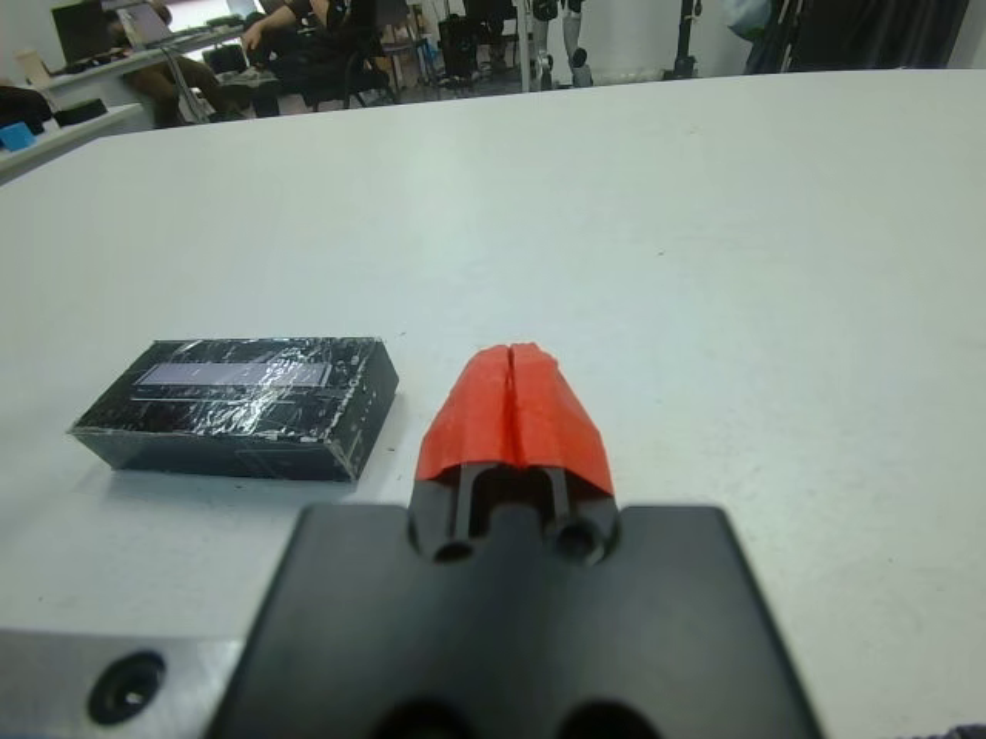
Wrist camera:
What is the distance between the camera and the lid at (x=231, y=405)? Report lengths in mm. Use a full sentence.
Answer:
From the lens, the lid at (x=231, y=405) is about 172 mm away.
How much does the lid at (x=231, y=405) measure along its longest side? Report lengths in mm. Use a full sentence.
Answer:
In real life, the lid at (x=231, y=405) is about 117 mm long.
